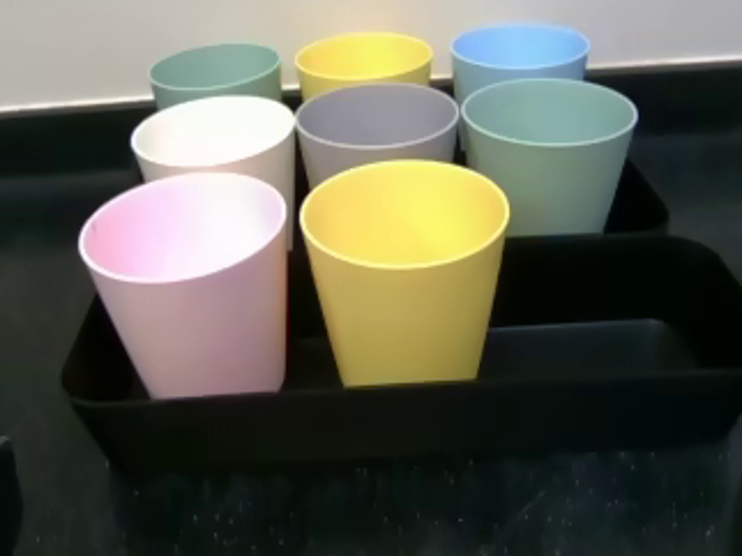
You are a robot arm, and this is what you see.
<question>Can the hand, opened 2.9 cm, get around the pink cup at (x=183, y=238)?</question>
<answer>No</answer>
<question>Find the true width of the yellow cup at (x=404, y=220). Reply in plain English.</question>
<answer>The true width of the yellow cup at (x=404, y=220) is 6.2 cm.</answer>
